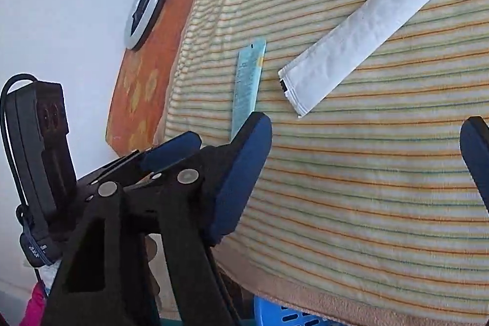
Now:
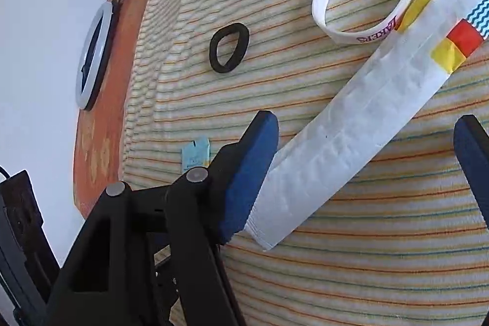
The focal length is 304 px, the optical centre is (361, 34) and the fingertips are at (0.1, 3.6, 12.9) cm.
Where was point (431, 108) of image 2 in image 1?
[437, 2]
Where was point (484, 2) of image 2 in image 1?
out of view
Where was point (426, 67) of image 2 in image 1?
out of view
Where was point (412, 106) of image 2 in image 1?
out of view
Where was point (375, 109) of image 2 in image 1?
out of view
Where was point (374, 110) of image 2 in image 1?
out of view
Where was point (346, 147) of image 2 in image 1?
[376, 23]
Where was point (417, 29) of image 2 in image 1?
out of view
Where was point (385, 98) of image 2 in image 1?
out of view
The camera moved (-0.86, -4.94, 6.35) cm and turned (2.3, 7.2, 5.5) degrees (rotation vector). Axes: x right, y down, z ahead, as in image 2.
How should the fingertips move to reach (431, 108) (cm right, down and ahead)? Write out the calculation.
Same point in image 1: (437, 2)
Lens distortion: small
Corrected for the turn = (437, 2) rotated by (-2.3, -7.2, -5.5) degrees = (395, 10)
Disparity in y = 10 - 108 = -98 px
Pixels from centre = 10 - 34 = -24 px
Depth = (focal length × move down - pixels from centre × move ahead) / disparity = (304 × (-4.94) - (-24) × 6.35) / (-98) = (-1501.76 - (-152.4)) / (-98) = -1349.36 / (-98) = 13.8 cm
Right of the camera ≈ 3.3 cm
Down from the camera ≈ 3.5 cm
Offset = (right, down, depth) - fingertips = (3.3, 3.5, 13.8) - (0.1, 3.6, 12.9) = (3.2, -0.1, 0.9) cm
Between the fingers? maybe
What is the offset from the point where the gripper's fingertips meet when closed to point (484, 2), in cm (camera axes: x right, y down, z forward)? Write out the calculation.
Same point in image 1: out of view, so can't triangulate
Depth by eye ≈ 12.8 cm
Right of the camera ≈ 5.5 cm
Down from the camera ≈ -1.4 cm
Offset = (right, down, depth) - fingertips = (5.5, -1.4, 12.8) - (0.1, 3.6, 12.9) = (5.4, -5.0, -0.1) cm
Between the fingers? no
